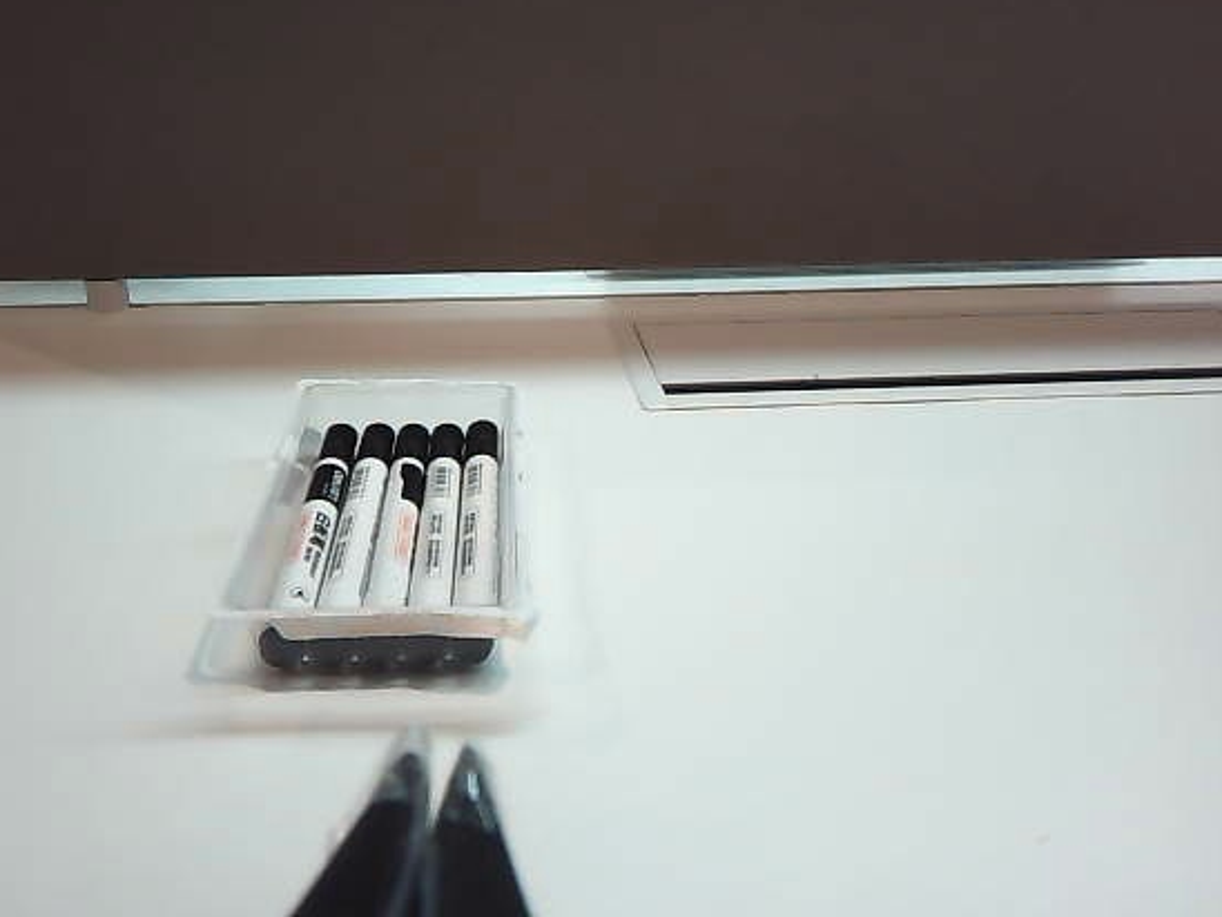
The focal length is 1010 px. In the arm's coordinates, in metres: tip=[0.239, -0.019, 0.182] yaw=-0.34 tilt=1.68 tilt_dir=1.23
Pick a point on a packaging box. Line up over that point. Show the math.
Packaging box: pixel (248, 616)
Spot straight below the gripper: below the image
Offset right in the image ≈ -0.084 m
Offset up in the image ≈ 0.194 m
Image right, in the arm's axes = (cos(yaw), sin(yaw)) = (cos(-0.34), sin(-0.34)) = (0.943, -0.333)
Image up, in the arm's axes = (-sin(yaw), cos(yaw)) = (0.333, 0.943)
Move = offset right * image right + offset up * image up = -0.084 * (0.943, -0.333) + 0.194 * (0.333, 0.943) = (-0.015, 0.211) m
Goal = tip + move = (0.239, -0.019) + (-0.015, 0.211) = (0.224, 0.192) m
Distance to move = sqrt((-0.015)^2 + 0.211^2) = 0.212 m
Already lined up (within 0.02 m)? 0.212 >= 0.02, so no
